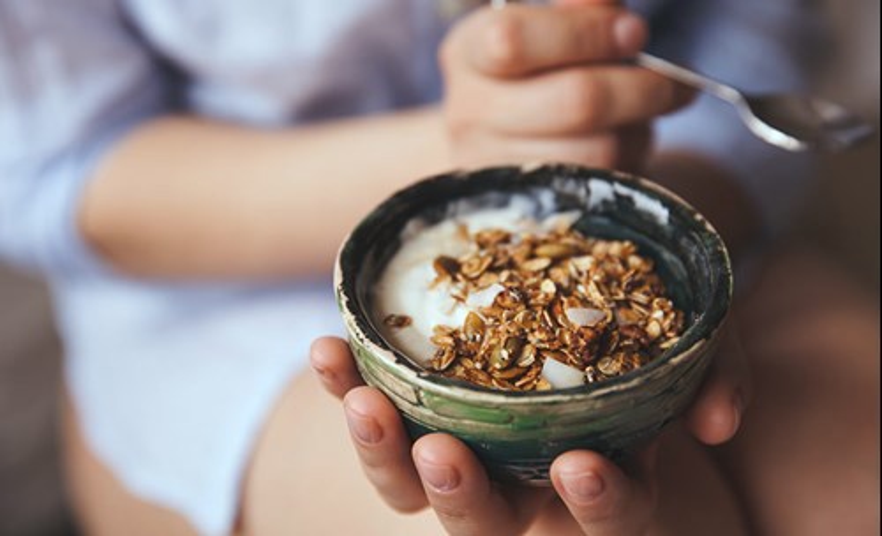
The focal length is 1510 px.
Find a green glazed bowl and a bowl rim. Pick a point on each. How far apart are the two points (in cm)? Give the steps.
Green glazed bowl: pixel (558, 409), depth ≈ 44.6 cm
Bowl rim: pixel (489, 395), depth ≈ 44.6 cm
Difference across the image ≈ 2.1 cm
Depth difference = 44.6 − 44.6 = 0.0 cm
Total distance = √(difference across the image² + depth difference²) = √(2.1² + 0.0²) = 2.1 cm
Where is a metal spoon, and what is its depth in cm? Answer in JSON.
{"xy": [777, 111], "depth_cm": 62.8}
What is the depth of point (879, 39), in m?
0.776
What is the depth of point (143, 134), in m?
0.725
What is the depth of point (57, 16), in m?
0.701
